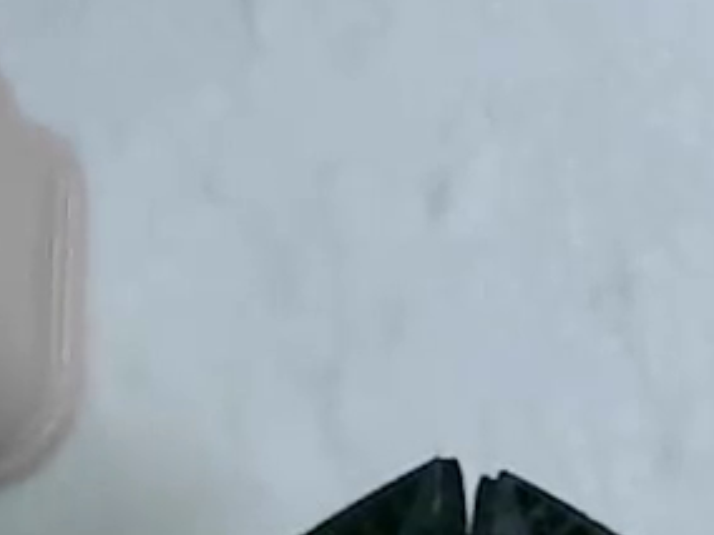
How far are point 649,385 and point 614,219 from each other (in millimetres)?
39

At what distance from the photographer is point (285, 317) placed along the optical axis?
0.770 ft

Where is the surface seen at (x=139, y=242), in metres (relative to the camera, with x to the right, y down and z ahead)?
(-0.044, -0.005, 0.244)

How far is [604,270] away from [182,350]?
0.287 ft

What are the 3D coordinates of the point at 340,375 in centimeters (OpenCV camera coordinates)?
(-0.3, 2.2, 22.8)

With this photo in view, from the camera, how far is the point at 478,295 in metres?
0.234

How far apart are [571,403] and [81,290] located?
3.96 inches

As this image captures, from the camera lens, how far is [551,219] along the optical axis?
241mm

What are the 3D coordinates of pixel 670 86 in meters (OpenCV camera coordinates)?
(0.071, -0.042, 0.255)

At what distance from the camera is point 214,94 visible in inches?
10.21

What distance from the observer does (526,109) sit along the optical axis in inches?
10.00

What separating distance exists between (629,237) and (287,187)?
0.074 m

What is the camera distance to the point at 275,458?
0.222 meters

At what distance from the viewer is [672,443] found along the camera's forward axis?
0.217m

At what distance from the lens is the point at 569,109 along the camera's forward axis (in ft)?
0.831

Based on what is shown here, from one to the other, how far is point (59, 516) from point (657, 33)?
16.5 cm

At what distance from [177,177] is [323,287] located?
0.040 m

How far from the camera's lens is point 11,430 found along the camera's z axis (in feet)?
0.723
